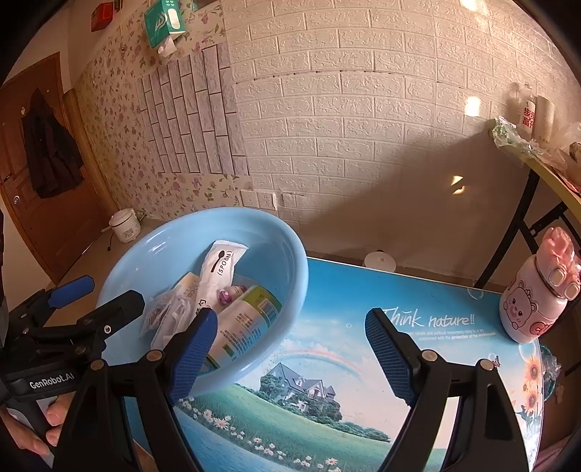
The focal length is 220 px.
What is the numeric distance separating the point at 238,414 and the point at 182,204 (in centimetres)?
128.1

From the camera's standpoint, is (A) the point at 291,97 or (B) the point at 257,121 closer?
(A) the point at 291,97

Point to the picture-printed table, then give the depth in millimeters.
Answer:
(345, 381), 201 millimeters

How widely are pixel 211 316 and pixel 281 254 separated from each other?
0.148 meters

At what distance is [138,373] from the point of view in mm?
57

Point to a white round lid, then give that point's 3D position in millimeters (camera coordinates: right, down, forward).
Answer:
[380, 260], at (329, 40, 778)

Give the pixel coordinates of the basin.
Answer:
(291, 276)

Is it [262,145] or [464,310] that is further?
[262,145]

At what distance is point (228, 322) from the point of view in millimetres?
185

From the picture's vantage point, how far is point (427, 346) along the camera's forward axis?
214 millimetres

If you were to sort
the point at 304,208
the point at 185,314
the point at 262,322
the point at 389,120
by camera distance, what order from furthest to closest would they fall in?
the point at 304,208 → the point at 389,120 → the point at 185,314 → the point at 262,322

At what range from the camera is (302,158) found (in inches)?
30.22

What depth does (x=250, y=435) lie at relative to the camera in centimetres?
16.2

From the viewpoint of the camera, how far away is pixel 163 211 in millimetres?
1348

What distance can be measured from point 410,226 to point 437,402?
2.805 feet

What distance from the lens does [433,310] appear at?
0.823ft

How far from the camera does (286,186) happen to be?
877 mm

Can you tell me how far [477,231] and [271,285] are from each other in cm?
85.5

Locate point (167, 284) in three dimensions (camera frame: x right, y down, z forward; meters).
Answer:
(-0.186, 0.053, 0.294)

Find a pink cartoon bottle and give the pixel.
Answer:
[534,301]

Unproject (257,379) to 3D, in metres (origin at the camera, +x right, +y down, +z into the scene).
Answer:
(-0.037, 0.143, 0.211)
